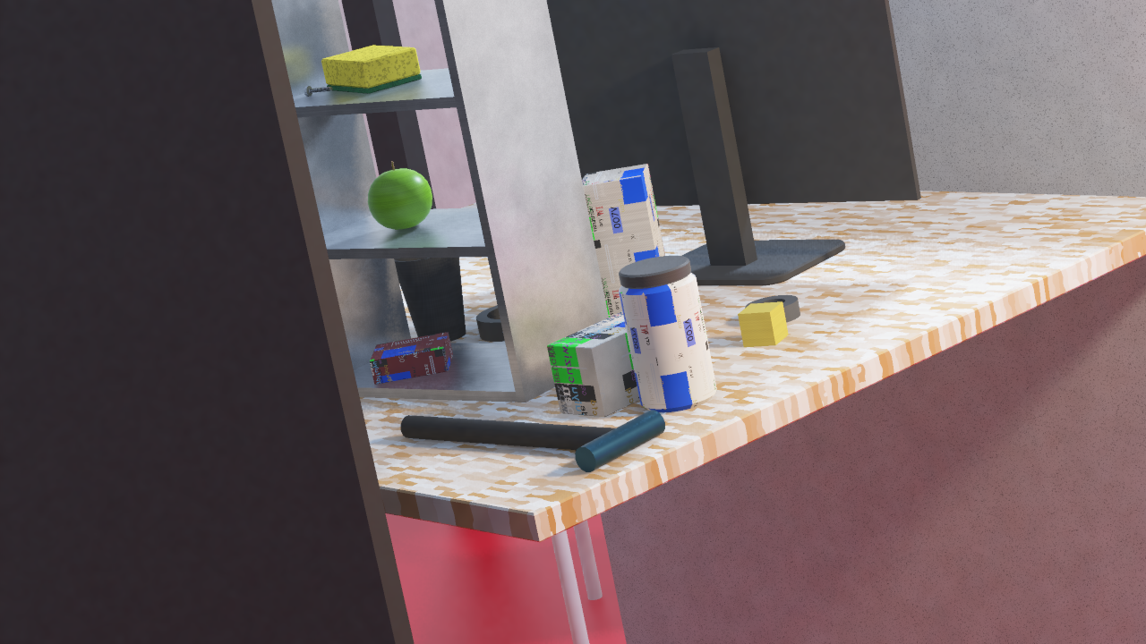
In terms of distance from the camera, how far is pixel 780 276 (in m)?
3.17

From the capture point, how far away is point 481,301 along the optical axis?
338.6cm

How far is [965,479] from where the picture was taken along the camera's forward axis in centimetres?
362.0

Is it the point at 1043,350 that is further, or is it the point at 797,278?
the point at 1043,350

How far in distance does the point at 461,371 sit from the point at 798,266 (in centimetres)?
45.8

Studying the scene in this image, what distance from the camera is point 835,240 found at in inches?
129.69

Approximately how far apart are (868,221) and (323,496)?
1.21 metres

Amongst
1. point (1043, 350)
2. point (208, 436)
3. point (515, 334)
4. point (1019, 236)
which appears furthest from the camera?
point (1043, 350)

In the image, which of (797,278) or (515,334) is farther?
(797,278)

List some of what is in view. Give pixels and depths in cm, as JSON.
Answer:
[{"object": "box", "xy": [594, 369], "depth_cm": 275.2}, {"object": "block", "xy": [763, 324], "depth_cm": 290.7}]

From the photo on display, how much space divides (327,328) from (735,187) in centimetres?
102.8

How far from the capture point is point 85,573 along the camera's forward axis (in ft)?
9.18

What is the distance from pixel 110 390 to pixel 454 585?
2666 mm

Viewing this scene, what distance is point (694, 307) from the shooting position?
8.918ft

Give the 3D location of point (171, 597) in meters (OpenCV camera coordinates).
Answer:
(-0.406, 0.279, 2.671)

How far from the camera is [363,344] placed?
3.13 metres

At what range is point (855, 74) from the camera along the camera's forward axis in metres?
3.10

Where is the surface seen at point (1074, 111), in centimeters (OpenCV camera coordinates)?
(62.4, -26.2, 328.3)
